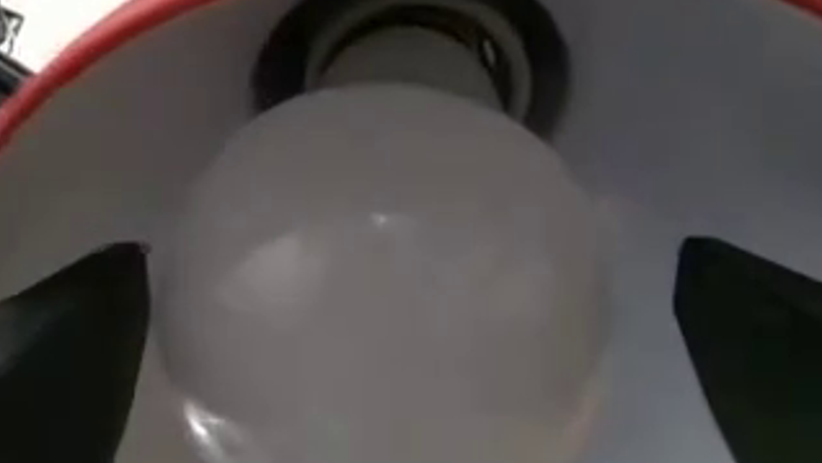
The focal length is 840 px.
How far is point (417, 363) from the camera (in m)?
0.09
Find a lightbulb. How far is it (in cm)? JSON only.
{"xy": [389, 309], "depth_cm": 9.2}
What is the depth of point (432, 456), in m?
0.09
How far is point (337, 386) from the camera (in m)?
0.09
